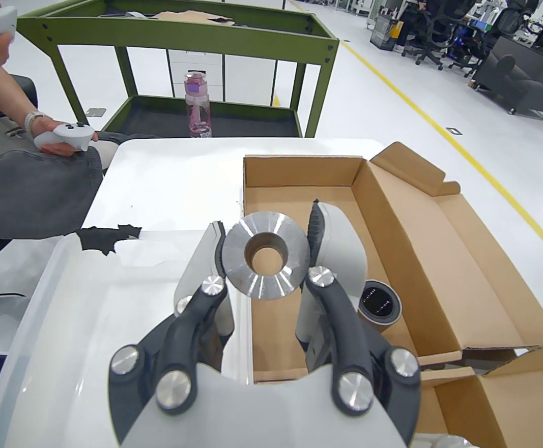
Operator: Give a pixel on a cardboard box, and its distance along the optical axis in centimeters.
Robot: 416,249, 31 cm
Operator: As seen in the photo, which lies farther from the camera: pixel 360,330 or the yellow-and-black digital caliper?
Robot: This photo doesn't show any yellow-and-black digital caliper.
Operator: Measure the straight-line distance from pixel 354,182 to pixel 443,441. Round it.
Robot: The estimated distance from pixel 443,441 to pixel 354,182 is 38 cm.
